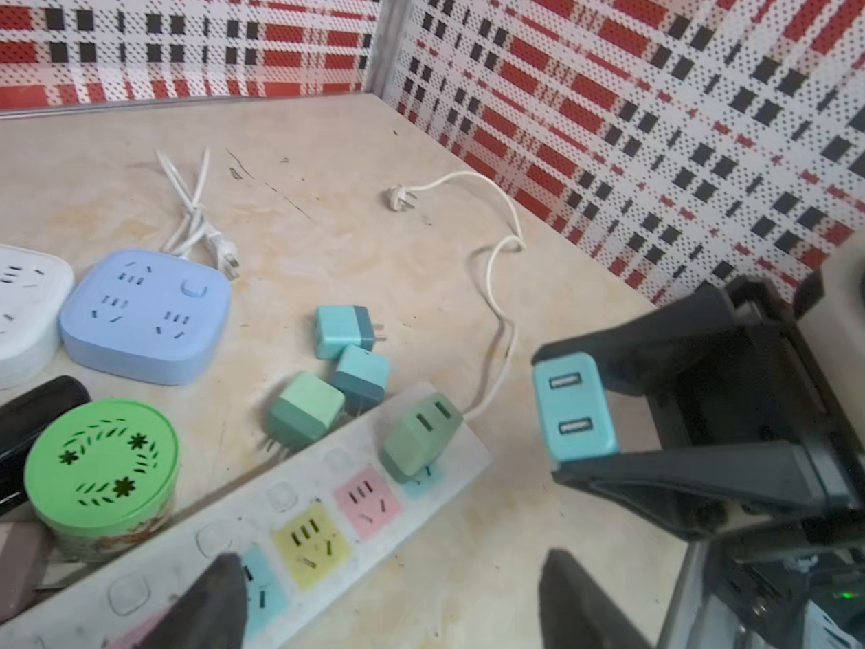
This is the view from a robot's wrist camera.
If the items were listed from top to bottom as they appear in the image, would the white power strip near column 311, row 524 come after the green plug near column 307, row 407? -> yes
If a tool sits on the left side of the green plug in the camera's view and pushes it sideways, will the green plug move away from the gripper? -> no
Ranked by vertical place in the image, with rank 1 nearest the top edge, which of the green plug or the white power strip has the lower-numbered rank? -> the green plug
